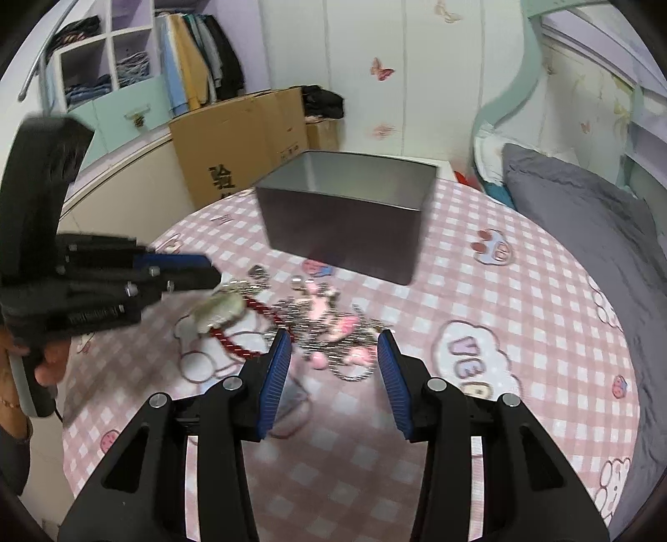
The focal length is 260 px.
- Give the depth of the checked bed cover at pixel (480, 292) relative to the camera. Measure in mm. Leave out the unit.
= 184
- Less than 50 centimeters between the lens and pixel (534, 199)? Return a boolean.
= False
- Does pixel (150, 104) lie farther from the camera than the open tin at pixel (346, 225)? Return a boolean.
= True
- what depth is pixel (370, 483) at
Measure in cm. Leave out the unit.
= 9.9
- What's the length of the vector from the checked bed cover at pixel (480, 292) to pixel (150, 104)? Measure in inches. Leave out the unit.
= 48.3
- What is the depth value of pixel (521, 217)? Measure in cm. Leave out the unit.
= 26.0
